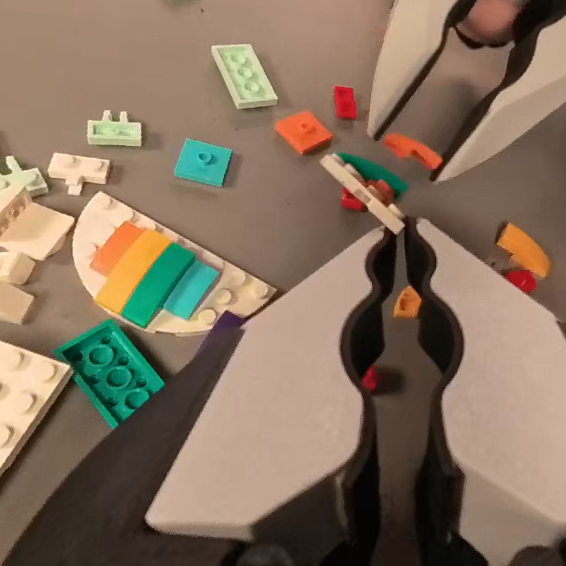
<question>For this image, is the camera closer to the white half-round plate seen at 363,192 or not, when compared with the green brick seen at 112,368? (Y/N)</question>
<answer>Y</answer>
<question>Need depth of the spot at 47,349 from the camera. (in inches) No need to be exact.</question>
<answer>6</answer>
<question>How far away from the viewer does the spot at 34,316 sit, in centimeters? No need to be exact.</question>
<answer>17</answer>
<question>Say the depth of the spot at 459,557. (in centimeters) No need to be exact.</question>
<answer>14</answer>
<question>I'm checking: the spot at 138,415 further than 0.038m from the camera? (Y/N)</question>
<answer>Y</answer>
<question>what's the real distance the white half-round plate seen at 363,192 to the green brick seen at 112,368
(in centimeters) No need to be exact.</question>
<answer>8</answer>
